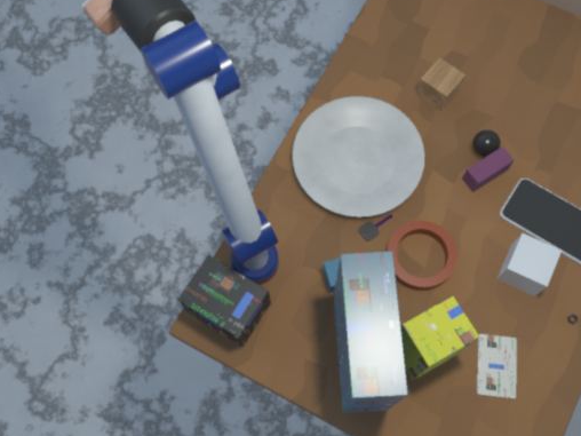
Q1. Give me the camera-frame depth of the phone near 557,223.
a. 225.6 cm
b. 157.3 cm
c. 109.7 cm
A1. c

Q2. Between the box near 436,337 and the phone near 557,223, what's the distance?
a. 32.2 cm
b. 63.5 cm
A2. a

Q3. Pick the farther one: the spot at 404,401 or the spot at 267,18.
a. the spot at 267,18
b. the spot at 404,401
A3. a

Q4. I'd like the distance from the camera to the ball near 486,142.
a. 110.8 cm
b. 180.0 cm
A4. a

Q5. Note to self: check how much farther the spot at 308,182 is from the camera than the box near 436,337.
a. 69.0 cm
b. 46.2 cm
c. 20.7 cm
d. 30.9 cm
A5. c

